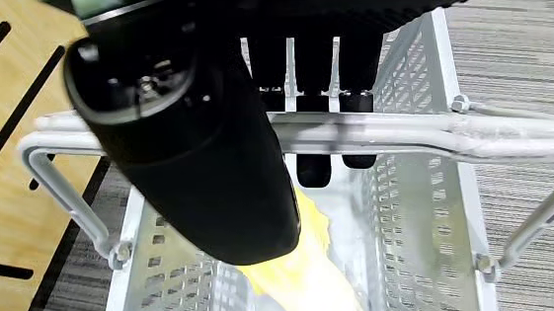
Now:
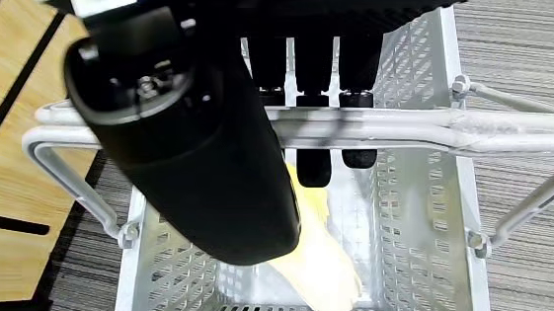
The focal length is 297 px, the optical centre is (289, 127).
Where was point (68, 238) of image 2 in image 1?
[51, 282]
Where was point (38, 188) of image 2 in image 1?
[23, 230]
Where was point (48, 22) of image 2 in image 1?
[43, 64]
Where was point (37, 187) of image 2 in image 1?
[22, 229]
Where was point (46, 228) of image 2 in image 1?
[30, 272]
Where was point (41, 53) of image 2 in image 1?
[35, 95]
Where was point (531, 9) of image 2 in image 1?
[499, 44]
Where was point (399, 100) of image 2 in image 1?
hidden
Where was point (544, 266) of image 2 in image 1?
[536, 290]
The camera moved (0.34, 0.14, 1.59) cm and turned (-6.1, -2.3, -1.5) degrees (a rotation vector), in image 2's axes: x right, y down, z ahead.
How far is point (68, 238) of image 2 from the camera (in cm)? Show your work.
In image 1: (51, 282)
Lens distortion: small
With the camera's turn undone = (51, 282) rotated by (6.1, 2.3, 1.5) degrees = (77, 234)
Parallax in x = 77 − 68 = 9 px, too small to triangulate
Depth by eye ≈ 58.7 cm
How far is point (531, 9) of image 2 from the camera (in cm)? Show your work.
In image 1: (499, 44)
Lens distortion: small
With the camera's turn undone = (499, 44) rotated by (6.1, 2.3, 1.5) degrees = (528, 12)
Parallax in x = 528 − 531 = -3 px, too small to triangulate
Depth by eye ≈ 77.8 cm
